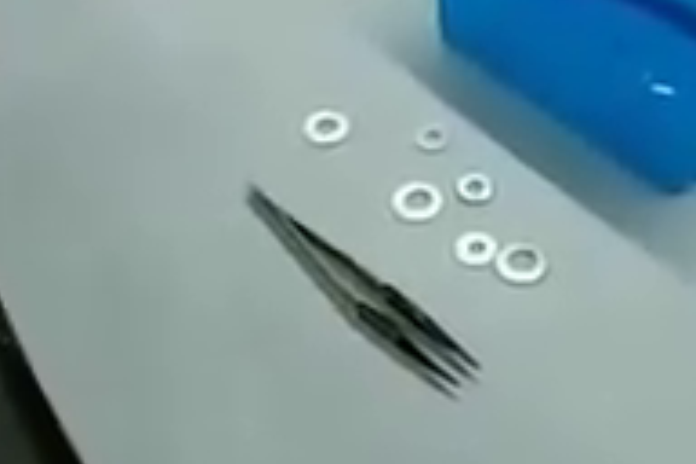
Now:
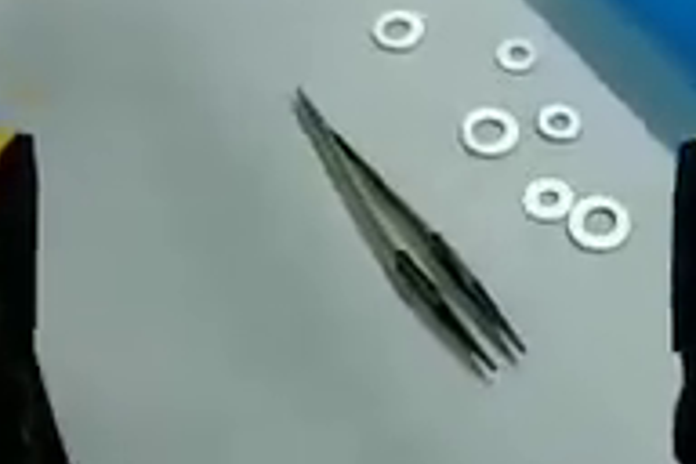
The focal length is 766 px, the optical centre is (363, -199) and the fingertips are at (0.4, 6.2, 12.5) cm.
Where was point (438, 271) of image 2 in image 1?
[394, 314]
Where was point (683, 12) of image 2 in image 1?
[570, 87]
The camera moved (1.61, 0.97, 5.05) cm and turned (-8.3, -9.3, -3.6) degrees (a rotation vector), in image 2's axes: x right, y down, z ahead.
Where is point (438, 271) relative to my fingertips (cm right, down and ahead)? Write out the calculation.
Same point in image 1: (394, 314)
Lens distortion: too large to triangulate
Estimated depth ≈ 19.5 cm
Right of the camera ≈ 2.2 cm
Down from the camera ≈ 13.9 cm
Offset = (right, down, depth) - fingertips = (2.2, 13.9, 19.5) - (0.4, 6.2, 12.5) = (1.8, 7.7, 7.0) cm
Between the fingers? no
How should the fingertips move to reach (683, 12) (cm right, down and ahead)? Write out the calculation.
Same point in image 1: (570, 87)
Lens distortion: too large to triangulate
Estimated depth ≈ 24.8 cm
Right of the camera ≈ 11.3 cm
Down from the camera ≈ 7.5 cm
Offset = (right, down, depth) - fingertips = (11.3, 7.5, 24.8) - (0.4, 6.2, 12.5) = (10.9, 1.3, 12.3) cm
Between the fingers? no
